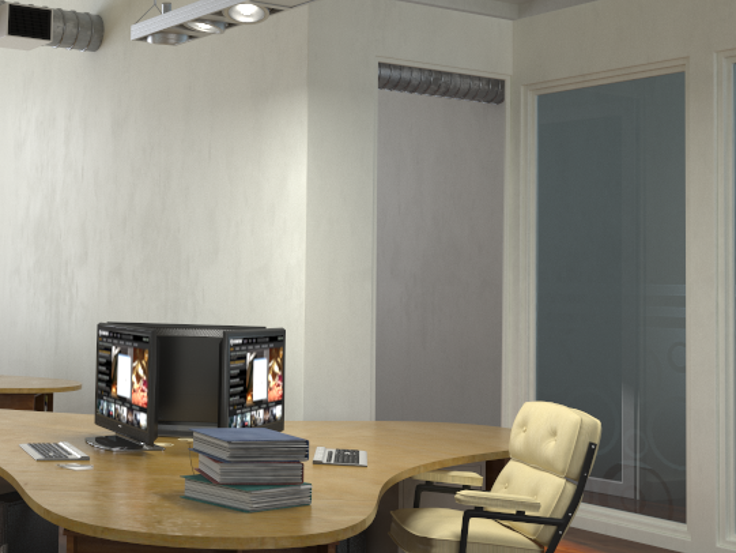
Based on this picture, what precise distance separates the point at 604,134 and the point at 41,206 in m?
5.02

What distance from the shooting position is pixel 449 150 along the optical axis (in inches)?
530

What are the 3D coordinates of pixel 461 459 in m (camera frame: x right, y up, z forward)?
(0.41, -0.83, 5.79)

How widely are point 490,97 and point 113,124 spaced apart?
4549mm

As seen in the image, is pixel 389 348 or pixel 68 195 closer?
pixel 68 195

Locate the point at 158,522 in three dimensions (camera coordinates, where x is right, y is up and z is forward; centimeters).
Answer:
(-65, -77, 377)

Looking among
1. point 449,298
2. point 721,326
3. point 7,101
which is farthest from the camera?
point 449,298

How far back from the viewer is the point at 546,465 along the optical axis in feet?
17.6

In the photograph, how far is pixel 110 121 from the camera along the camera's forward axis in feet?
31.7

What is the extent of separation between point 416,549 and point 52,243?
616 centimetres

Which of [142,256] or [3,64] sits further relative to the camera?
[3,64]

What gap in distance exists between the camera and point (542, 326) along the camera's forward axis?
8.69m

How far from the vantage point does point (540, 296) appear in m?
8.71

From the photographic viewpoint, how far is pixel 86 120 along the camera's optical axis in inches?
394

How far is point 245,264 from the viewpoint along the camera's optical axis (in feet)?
26.7

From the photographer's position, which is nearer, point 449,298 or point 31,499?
point 31,499

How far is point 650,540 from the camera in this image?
7.93 metres

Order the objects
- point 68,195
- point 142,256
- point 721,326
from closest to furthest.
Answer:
1. point 721,326
2. point 142,256
3. point 68,195

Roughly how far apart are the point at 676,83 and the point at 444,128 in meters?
5.72

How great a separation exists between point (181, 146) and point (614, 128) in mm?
2953

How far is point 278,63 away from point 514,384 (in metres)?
2.77

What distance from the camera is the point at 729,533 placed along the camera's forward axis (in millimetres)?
7606

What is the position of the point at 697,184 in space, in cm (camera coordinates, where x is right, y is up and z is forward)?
(190, 56, 772)
